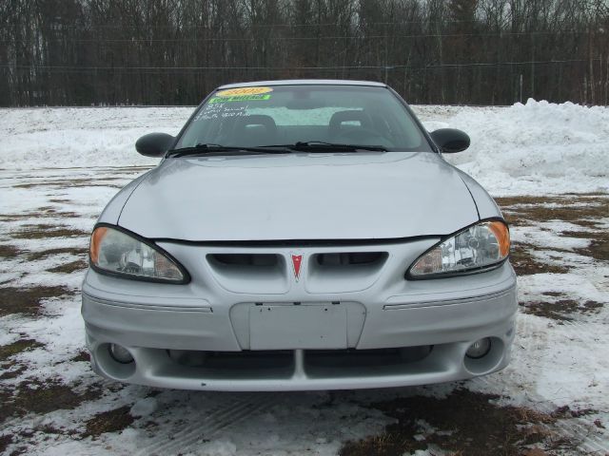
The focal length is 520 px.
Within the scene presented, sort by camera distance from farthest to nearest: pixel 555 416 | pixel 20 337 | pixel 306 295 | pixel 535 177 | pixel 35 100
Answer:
pixel 35 100
pixel 535 177
pixel 20 337
pixel 555 416
pixel 306 295

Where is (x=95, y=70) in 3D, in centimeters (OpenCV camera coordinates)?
(-1802, -1359, 4519)

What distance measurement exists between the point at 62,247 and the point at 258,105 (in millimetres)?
2973

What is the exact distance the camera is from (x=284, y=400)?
2.14 m

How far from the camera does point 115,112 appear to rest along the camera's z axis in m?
34.5

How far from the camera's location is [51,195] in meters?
9.44

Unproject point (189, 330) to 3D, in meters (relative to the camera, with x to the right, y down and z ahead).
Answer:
(-0.37, 0.33, 1.71)

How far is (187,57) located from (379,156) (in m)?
47.9

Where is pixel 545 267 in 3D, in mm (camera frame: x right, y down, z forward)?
(1878, 307, 4078)

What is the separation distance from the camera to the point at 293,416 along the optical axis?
201 cm

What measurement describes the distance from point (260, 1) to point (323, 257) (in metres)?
50.1

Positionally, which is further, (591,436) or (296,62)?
(296,62)

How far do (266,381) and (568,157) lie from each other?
31.3 feet

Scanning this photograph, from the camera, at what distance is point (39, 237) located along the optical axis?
18.5 feet

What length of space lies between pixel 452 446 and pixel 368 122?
6.15 feet

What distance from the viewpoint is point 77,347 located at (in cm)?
277

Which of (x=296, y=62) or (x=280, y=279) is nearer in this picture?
(x=280, y=279)

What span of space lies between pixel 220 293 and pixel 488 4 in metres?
55.1

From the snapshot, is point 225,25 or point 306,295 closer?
point 306,295

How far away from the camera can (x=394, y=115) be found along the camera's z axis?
10.3 feet

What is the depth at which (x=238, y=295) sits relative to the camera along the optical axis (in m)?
1.67

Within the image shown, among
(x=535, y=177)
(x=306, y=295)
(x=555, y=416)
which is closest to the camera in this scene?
(x=306, y=295)

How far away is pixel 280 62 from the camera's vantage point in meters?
47.5
